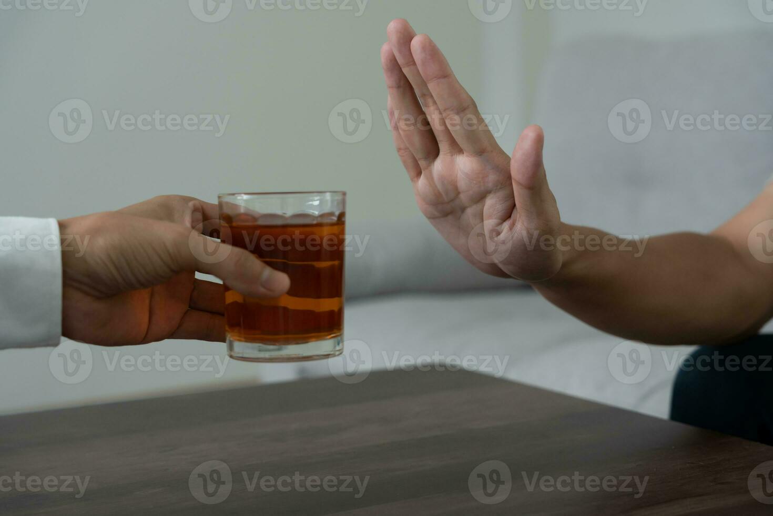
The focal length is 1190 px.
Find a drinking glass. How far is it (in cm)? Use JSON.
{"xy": [307, 269], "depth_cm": 65.9}
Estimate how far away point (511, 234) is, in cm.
79.7
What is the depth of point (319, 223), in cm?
65.5
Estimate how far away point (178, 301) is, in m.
0.786
